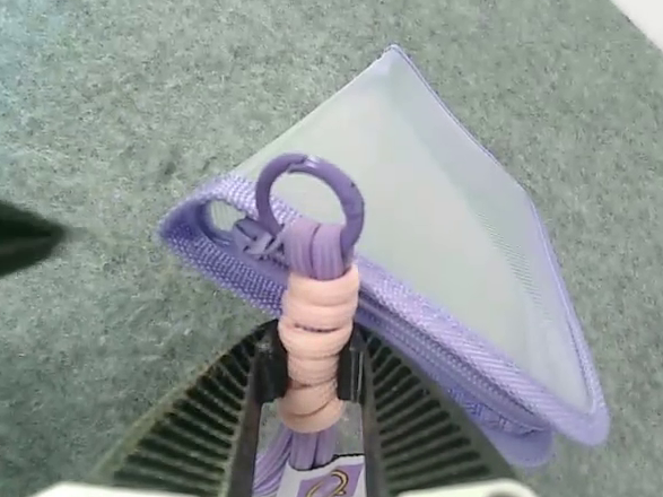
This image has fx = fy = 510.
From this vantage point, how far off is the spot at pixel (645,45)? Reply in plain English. From the viewpoint of this photo, the spot at pixel (645,45) is 38 centimetres away.
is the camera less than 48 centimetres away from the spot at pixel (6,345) Yes.
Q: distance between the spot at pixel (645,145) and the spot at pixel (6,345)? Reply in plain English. The 3D distance between the spot at pixel (645,145) and the spot at pixel (6,345) comes to 39 centimetres.
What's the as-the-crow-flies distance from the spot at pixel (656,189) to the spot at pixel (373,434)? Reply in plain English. The real-world distance between the spot at pixel (656,189) and the spot at pixel (373,434) is approximately 32 centimetres.
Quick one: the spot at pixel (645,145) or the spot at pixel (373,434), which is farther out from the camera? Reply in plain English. Between the spot at pixel (373,434) and the spot at pixel (645,145), the more distant from the lens is the spot at pixel (645,145).
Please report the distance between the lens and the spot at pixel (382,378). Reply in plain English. In camera coordinates, the spot at pixel (382,378) has a depth of 11 centimetres.
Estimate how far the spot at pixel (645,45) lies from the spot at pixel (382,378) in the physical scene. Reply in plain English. A straight line from the spot at pixel (382,378) to the spot at pixel (645,45) would be 39 centimetres long.
